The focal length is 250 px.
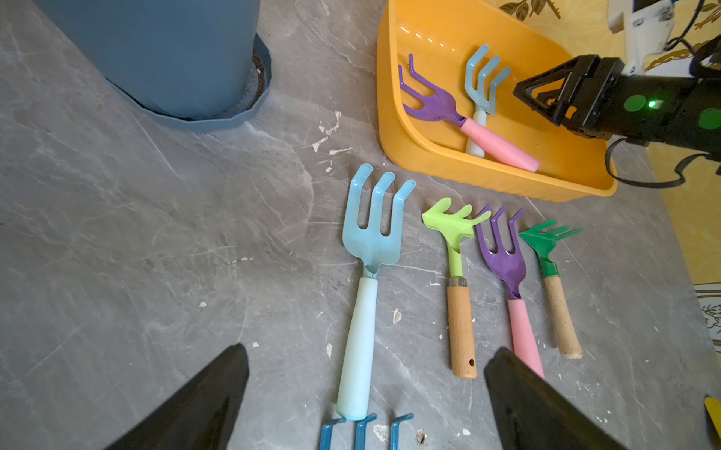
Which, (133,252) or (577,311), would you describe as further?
(577,311)

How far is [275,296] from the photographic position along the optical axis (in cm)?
21.4

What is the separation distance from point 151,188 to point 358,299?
0.628 feet

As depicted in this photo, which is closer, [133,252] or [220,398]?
[220,398]

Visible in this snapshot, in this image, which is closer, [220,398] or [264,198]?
[220,398]

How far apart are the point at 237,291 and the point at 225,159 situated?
0.112 metres

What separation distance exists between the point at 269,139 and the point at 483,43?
0.349 meters

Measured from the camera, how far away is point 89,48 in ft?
0.491

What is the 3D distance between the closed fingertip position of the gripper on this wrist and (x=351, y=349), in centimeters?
12.7

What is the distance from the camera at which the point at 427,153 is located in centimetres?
24.6

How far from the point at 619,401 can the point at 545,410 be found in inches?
17.00

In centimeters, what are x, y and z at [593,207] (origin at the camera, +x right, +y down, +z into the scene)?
(40.0, -1.8, 43.6)

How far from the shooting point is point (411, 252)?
0.275 m

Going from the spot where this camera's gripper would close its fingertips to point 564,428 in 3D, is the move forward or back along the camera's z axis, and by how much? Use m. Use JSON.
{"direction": "back", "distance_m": 0.035}

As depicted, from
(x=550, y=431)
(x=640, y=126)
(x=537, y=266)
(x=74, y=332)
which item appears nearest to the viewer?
(x=550, y=431)

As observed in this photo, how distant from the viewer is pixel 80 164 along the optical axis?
0.189 m

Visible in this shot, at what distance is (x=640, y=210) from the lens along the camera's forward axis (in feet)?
1.631

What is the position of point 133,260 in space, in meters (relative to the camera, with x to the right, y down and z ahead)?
(-0.169, 0.030, 0.186)

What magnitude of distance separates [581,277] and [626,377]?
0.134 m

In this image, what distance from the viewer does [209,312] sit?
0.194 meters

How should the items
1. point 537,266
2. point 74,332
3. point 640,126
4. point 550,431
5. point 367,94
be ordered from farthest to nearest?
point 537,266 → point 367,94 → point 640,126 → point 74,332 → point 550,431

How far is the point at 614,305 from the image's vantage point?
0.384m

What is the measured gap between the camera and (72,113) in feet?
0.643

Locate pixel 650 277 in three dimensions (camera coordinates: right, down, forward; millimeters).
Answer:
(508, 99, 442)

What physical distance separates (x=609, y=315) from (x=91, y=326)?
58.9 centimetres

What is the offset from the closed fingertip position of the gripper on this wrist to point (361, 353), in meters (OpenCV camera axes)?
(-0.001, 0.055, 0.114)

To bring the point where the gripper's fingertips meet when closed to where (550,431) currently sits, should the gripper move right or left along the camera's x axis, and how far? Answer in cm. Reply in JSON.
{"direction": "right", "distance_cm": 4.8}
